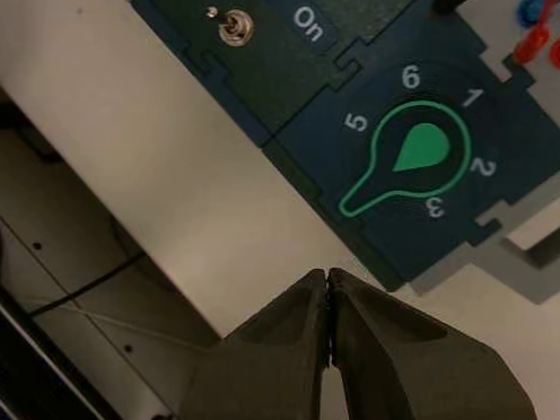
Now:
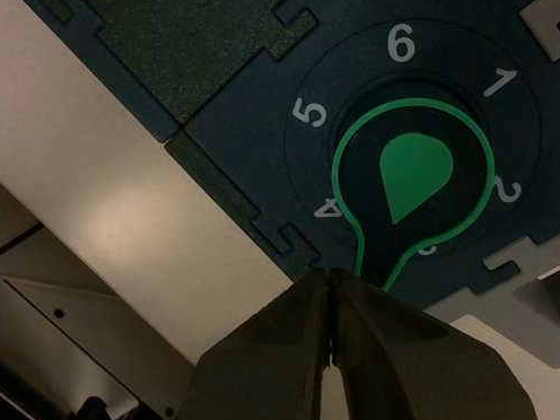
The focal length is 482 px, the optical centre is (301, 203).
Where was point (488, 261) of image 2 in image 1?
[479, 219]
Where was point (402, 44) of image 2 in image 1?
[411, 77]
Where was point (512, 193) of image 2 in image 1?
[488, 169]
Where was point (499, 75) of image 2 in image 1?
[471, 93]
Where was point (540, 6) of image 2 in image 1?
[490, 51]
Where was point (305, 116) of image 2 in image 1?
[353, 125]
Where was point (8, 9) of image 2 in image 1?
[139, 85]
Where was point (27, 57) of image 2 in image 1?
[148, 117]
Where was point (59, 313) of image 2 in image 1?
[128, 348]
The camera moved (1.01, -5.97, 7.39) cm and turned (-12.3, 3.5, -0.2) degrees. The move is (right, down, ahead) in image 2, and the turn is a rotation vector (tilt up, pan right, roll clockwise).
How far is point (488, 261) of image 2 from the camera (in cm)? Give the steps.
Match in image 1: (479, 219)
Lens distortion: small
Without the rotation = (479, 219) rotated by (12.3, -3.5, 0.2) degrees = (449, 116)
Parallax in y = 116 − 261 = -145 px
Pixels from centre = 116 − 203 = -87 px
Depth = (focal length × move down − pixels from centre × move ahead) ÷ parallax = (482 × (-5.97) − (-87) × 7.39) ÷ (-145) = (-2877.54 − (-642.93)) ÷ (-145) = -2234.61 ÷ (-145) = 15.4 cm
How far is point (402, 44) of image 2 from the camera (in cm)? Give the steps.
Match in image 1: (411, 77)
Lens distortion: small
Without the rotation = (411, 77) rotated by (12.3, -3.5, 0.2) degrees = (389, -39)
Parallax in y = -39 − 44 = -83 px
Pixels from centre = -39 − 203 = -242 px
Depth = (focal length × move down − pixels from centre × move ahead) ÷ parallax = (482 × (-5.97) − (-242) × 7.39) ÷ (-83) = (-2877.54 − (-1788.38)) ÷ (-83) = -1089.16 ÷ (-83) = 13.1 cm
